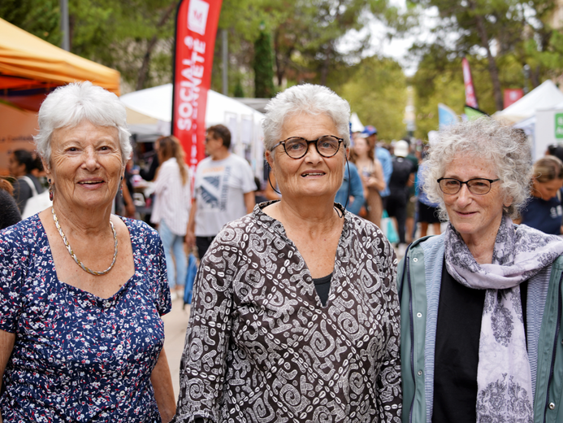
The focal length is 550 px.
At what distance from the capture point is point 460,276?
2.12 m

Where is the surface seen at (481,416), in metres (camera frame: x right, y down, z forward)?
(0.72, 0.73, 1.97)

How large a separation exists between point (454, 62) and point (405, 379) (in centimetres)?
2785

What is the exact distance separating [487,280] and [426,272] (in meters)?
0.25

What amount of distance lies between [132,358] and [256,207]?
68 cm

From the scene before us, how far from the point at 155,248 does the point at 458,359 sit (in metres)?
1.23

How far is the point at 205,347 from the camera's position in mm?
1869

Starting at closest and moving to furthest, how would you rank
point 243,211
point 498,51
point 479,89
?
point 243,211 → point 498,51 → point 479,89

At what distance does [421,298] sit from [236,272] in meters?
0.75

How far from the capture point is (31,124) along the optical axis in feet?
25.8

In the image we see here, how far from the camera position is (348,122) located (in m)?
2.10

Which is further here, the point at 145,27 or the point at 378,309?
the point at 145,27

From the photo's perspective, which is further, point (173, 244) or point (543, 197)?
point (173, 244)

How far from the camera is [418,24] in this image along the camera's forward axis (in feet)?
93.0

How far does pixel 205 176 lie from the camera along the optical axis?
6230 mm

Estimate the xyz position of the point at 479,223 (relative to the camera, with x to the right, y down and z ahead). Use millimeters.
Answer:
(766, 46, 2122)

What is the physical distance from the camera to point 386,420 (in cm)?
203

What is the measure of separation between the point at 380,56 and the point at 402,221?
23594mm

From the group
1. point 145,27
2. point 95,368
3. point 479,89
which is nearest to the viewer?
point 95,368

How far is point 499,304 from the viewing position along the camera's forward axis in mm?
2070

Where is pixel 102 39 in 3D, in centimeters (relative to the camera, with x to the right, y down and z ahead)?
(-504, -485, 1578)

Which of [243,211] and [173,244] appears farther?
[173,244]

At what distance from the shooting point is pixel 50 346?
1794 mm
